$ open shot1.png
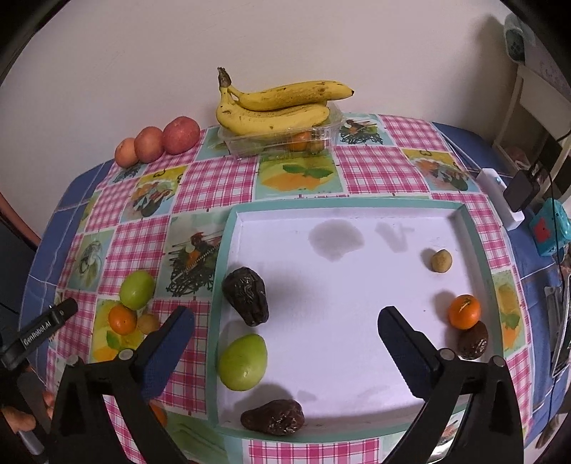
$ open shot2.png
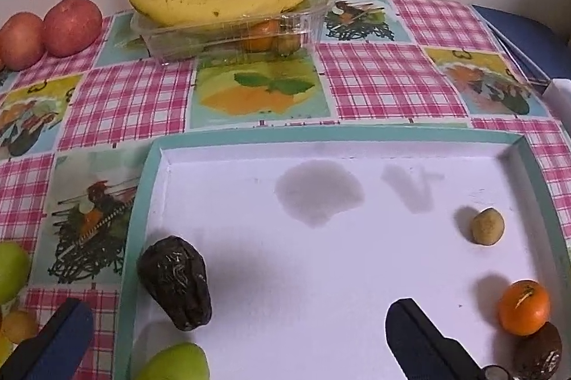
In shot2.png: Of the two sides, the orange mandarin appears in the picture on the right.
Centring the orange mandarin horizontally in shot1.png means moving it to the left.
